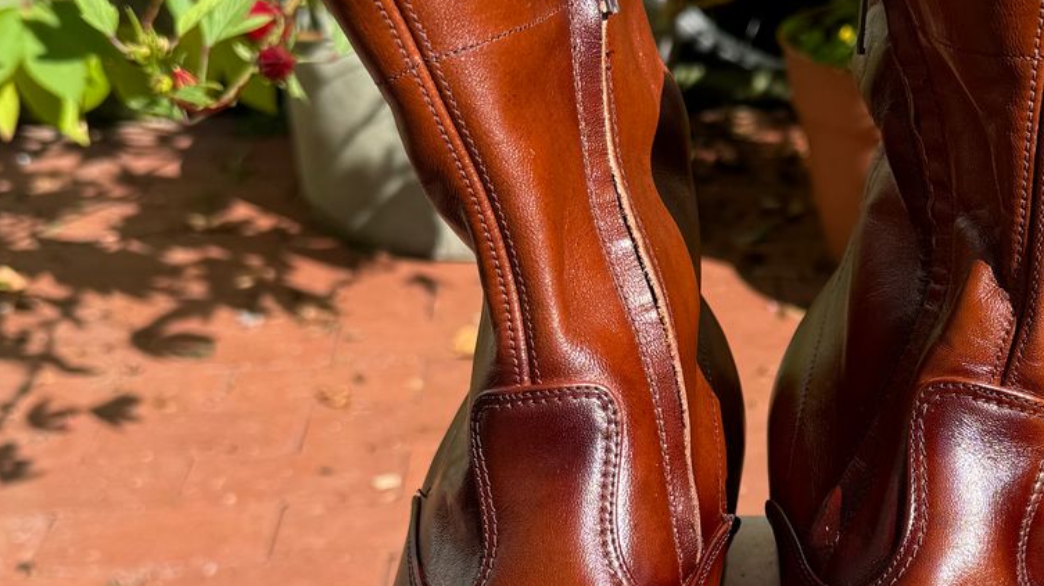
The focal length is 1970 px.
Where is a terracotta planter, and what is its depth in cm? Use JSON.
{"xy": [832, 140], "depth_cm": 131.3}
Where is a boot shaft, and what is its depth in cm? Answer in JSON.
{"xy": [552, 155], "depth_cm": 49.0}
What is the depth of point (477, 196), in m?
0.480
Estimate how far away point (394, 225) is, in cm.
146.3
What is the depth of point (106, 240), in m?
1.500
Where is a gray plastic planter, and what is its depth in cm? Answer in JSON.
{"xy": [359, 162], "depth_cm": 143.5}
